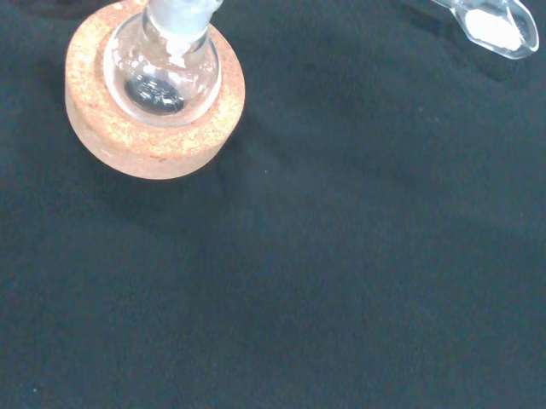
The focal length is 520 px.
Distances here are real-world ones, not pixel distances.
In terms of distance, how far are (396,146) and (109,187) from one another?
0.164 m

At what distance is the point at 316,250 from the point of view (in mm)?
269

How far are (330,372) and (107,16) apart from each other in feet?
0.633

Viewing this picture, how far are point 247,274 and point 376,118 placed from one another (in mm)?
125

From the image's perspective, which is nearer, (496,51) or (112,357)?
(112,357)

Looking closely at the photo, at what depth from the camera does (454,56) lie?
34.7cm

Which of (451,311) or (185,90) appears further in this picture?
(451,311)

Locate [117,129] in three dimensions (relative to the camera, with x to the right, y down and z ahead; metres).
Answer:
(-0.066, -0.032, 0.219)

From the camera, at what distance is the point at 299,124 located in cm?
28.7

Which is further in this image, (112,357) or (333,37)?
(333,37)

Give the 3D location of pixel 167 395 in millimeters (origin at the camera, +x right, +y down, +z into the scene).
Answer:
(-46, 81, 222)

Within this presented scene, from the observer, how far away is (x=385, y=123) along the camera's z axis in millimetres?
309

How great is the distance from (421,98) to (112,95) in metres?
0.191

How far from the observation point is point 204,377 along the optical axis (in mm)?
230

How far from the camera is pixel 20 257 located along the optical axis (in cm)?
21.7

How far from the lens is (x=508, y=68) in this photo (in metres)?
0.363

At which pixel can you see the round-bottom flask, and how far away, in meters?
[162,69], 0.218 meters

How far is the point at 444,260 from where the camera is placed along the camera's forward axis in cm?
29.7
